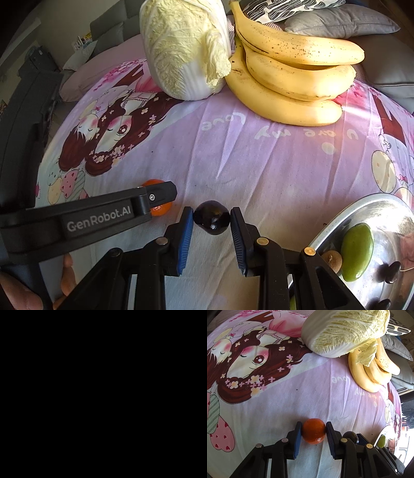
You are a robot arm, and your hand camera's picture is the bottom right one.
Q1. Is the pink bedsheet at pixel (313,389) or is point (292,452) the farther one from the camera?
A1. the pink bedsheet at pixel (313,389)

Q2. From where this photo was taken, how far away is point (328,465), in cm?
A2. about 11.2 cm

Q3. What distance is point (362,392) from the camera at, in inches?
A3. about 7.7 in

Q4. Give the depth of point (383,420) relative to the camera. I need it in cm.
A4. about 19.4 cm

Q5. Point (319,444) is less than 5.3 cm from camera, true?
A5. no

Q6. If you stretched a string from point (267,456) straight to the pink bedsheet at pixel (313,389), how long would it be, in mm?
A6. about 118 mm

